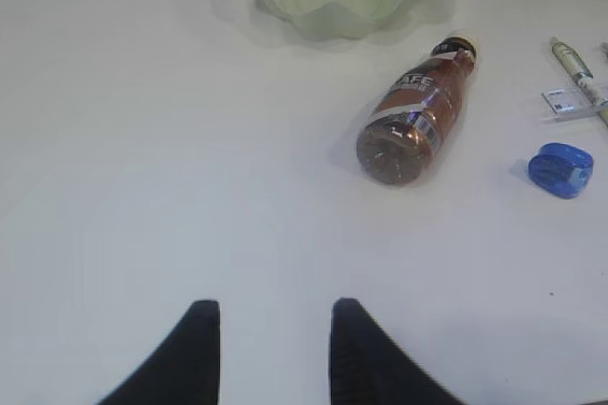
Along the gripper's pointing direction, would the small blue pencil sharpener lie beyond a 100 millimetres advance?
Yes.
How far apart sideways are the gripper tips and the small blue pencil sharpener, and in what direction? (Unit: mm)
Measured left/right from the fingertips, the small blue pencil sharpener sits 212 millimetres to the right.
